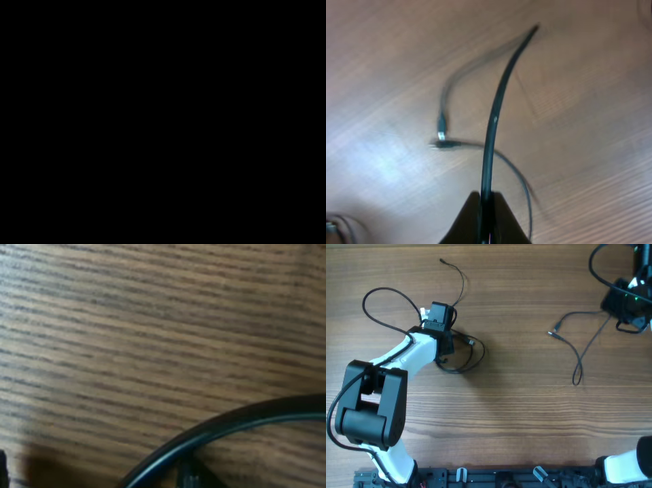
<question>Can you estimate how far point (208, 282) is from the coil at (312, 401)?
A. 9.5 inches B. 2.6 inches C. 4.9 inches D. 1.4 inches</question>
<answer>D.</answer>
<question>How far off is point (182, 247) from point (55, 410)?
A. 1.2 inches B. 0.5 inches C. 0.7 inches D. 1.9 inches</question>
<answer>D.</answer>
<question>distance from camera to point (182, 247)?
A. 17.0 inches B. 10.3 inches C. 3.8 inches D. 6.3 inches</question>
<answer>C.</answer>
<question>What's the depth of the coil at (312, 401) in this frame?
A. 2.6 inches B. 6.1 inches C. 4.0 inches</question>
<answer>C.</answer>
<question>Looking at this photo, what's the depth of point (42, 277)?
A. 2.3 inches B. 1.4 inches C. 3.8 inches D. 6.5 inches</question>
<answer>C.</answer>
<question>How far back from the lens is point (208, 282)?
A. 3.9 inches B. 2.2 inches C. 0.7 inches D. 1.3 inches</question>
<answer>A.</answer>
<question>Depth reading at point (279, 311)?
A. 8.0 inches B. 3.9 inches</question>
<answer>B.</answer>
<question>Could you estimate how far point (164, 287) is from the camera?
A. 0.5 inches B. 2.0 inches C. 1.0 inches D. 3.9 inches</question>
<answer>D.</answer>
